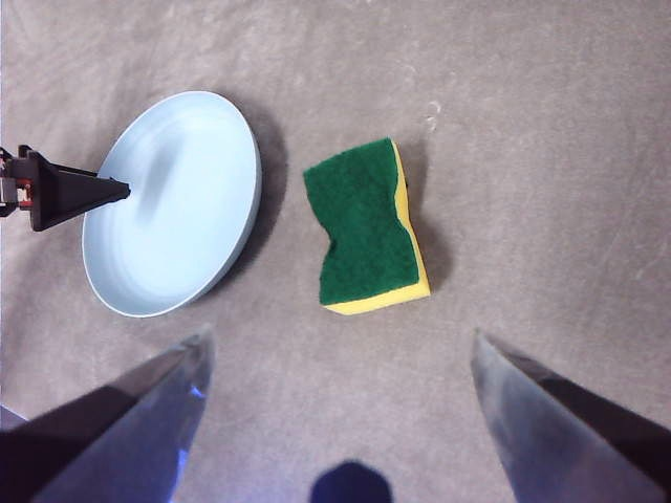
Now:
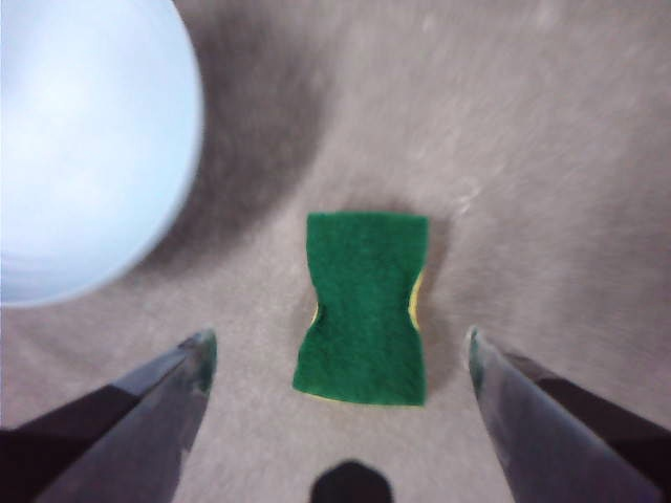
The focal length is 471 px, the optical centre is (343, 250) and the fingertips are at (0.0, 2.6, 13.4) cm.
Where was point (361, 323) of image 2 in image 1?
[356, 235]
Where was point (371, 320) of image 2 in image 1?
[363, 229]
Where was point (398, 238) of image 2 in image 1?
[371, 162]
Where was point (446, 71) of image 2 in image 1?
[393, 25]
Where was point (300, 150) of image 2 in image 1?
[300, 136]
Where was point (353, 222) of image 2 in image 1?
[334, 163]
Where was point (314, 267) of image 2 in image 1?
[317, 211]
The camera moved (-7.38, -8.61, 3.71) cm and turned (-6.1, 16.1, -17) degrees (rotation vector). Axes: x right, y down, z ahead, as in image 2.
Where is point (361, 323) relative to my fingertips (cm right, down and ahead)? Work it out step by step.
Match in image 1: (356, 235)
Lens distortion: small
With the camera's turn undone = (356, 235) rotated by (6.1, -16.1, 17) degrees = (234, 168)
Parallax in y = 168 - 323 = -155 px
Pixels from centre = 168 - 250 = -82 px
Depth = (focal length · move down - pixels from centre · move ahead) / parallax = (471 · (-8.61) - (-82) · 3.71) / (-155) = (-4055.31 - (-304.22)) / (-155) = -3751.09 / (-155) = 24.2 cm
Right of the camera = (x - centre x) · depth / focal length = (361 - 343) · 24.2 / 471 = 0.9 cm
Down from the camera = (y - centre y) · depth / focal length = (323 - 250) · 24.2 / 471 = 3.8 cm
Offset = (right, down, depth) - fingertips = (0.9, 3.8, 24.2) - (0.0, 2.6, 13.4) = (0.9, 1.2, 10.8) cm
Would the fingertips close on that exact spot? no
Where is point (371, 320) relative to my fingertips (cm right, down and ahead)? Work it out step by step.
Match in image 1: (363, 229)
Lens distortion: small
With the camera's turn undone = (363, 229) rotated by (6.1, -16.1, 17) degrees = (243, 164)
Parallax in y = 164 - 320 = -156 px
Pixels from centre = 164 - 250 = -86 px
Depth = (focal length · move down - pixels from centre · move ahead) / parallax = (471 · (-8.61) - (-86) · 3.71) / (-156) = (-4055.31 - (-319.06)) / (-156) = -3736.25 / (-156) = 24.0 cm
Right of the camera = (x - centre x) · depth / focal length = (371 - 343) · 24.0 / 471 = 1.4 cm
Down from the camera = (y - centre y) · depth / focal length = (320 - 250) · 24.0 / 471 = 3.6 cm
Offset = (right, down, depth) - fingertips = (1.4, 3.6, 24.0) - (0.0, 2.6, 13.4) = (1.4, 1.0, 10.6) cm
Would the fingertips close on that exact spot? no
